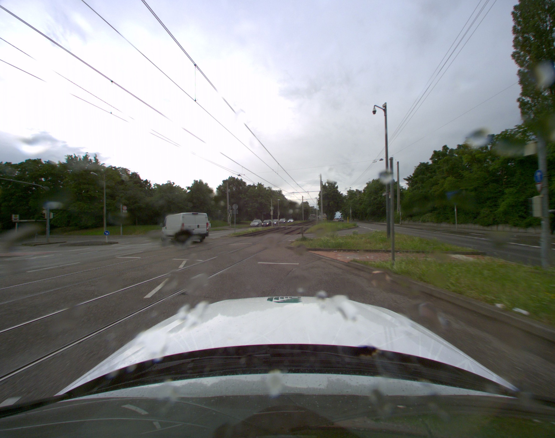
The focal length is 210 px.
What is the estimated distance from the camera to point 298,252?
925cm

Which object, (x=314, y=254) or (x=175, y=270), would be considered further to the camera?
(x=314, y=254)

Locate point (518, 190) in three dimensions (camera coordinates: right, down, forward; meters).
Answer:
(20.22, -2.29, 17.73)

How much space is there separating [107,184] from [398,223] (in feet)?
185

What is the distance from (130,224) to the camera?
136 ft

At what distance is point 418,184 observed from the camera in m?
30.5

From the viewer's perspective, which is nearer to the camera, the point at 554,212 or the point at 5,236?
the point at 554,212

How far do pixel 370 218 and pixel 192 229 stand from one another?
62977 millimetres

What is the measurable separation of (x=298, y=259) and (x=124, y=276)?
545 centimetres

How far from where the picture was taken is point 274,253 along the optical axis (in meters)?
9.23

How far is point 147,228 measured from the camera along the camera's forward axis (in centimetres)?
3398

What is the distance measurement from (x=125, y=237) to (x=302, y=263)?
3071cm

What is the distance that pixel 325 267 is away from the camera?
6.46m

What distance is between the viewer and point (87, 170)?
1507 inches

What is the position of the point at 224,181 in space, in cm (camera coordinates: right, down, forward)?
(-1611, -1012, 5917)

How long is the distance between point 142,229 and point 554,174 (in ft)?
155

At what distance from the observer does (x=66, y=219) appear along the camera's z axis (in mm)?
35668

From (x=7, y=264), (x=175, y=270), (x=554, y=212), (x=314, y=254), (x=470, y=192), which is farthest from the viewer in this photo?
(x=470, y=192)

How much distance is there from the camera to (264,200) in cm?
5698

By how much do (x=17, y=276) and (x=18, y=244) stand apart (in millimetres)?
25071

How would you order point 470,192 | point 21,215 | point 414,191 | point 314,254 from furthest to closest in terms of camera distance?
1. point 21,215
2. point 414,191
3. point 470,192
4. point 314,254

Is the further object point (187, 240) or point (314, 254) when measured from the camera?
point (187, 240)

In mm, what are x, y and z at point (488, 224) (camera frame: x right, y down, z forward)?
(19090, 608, 19109)
